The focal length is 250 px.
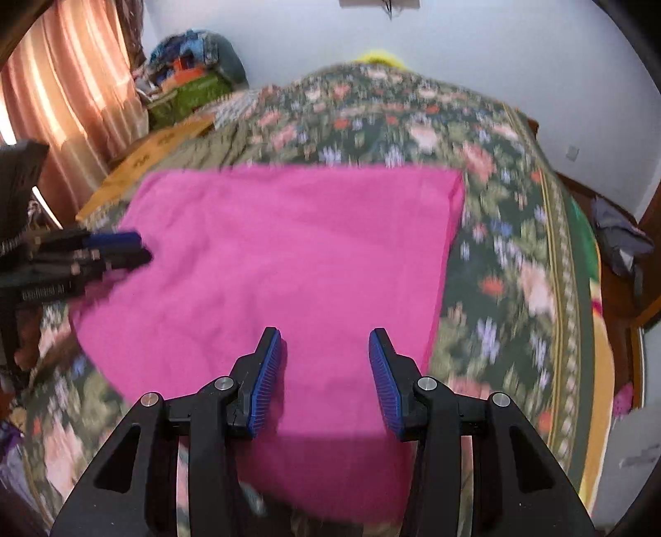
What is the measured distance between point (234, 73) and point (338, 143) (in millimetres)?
1597

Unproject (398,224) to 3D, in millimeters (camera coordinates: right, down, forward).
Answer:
(58, -38, 184)

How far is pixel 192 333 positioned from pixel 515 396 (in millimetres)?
209

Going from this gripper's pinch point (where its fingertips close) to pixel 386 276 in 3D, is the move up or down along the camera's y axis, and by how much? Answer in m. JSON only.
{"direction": "up", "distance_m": 0.036}

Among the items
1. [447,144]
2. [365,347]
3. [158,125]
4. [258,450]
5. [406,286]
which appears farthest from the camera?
[158,125]

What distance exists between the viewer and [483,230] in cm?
20.8

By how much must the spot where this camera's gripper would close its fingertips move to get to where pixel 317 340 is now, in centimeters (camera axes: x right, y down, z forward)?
(-0.4, -0.2, 0.1)

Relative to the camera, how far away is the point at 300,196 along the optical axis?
0.21 meters

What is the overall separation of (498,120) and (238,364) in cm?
49.5

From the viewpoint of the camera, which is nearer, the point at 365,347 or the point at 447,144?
the point at 365,347

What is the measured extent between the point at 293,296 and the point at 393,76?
2.075ft

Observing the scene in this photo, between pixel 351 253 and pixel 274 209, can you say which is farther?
pixel 274 209

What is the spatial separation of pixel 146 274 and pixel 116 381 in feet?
0.28

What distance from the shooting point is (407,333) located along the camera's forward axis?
132mm

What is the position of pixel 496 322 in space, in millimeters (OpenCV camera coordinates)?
(128, 35, 154)

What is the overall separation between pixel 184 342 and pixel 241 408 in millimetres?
82

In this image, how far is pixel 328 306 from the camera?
5.67 inches

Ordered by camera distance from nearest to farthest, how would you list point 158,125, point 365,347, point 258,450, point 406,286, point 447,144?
point 258,450
point 365,347
point 406,286
point 447,144
point 158,125

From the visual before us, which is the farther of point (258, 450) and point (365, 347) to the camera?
point (365, 347)

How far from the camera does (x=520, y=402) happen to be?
0.381ft

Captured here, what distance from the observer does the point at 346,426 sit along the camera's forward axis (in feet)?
0.33

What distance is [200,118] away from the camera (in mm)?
783

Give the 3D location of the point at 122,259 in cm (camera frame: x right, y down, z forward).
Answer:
(-15.6, -1.2, 15.4)

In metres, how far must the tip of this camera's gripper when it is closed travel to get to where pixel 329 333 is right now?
0.007

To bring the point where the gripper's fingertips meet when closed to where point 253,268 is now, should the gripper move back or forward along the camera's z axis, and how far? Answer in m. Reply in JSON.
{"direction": "forward", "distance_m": 0.032}

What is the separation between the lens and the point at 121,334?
0.13 m

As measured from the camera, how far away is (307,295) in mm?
149
